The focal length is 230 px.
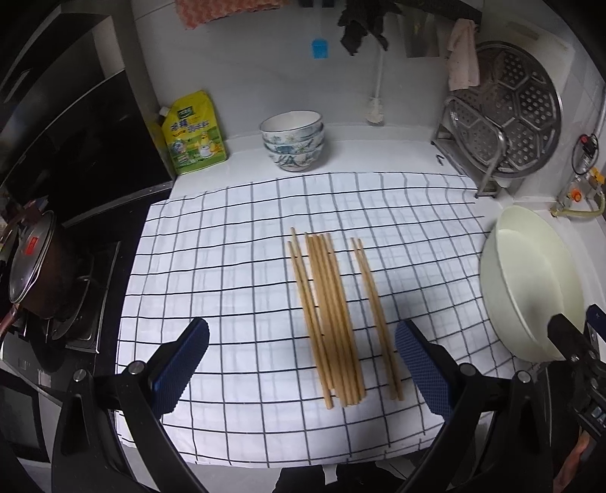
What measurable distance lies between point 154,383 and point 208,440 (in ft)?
0.77

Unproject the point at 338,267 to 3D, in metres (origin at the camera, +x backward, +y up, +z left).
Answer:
(-0.322, -0.019, -0.051)

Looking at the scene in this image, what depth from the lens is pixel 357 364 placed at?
0.25 metres

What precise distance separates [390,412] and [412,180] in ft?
1.24

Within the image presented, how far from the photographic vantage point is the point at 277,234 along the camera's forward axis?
355 mm

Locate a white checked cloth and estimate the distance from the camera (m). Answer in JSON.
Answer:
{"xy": [227, 266], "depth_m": 0.330}

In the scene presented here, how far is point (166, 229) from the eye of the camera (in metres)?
0.37

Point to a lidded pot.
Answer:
(30, 266)

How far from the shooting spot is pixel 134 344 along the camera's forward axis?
0.834 ft

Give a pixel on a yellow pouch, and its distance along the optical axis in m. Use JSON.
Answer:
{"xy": [193, 133], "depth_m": 0.411}

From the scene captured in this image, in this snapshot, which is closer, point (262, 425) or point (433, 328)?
point (262, 425)

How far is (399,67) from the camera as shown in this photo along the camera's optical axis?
13.62 inches

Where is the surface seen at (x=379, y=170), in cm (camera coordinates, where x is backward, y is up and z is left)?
(-44.0, 17.3, -15.9)

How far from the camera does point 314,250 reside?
1.106 feet

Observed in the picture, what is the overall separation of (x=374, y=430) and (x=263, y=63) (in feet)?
2.00

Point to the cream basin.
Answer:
[530, 288]

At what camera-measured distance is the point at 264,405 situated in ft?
0.74

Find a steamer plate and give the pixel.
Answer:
[511,114]

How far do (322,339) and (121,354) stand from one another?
298 millimetres

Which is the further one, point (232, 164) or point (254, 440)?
point (232, 164)

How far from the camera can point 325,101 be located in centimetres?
42.3

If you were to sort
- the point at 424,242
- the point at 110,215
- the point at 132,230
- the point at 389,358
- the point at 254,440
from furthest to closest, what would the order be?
the point at 110,215 > the point at 132,230 > the point at 424,242 > the point at 389,358 > the point at 254,440
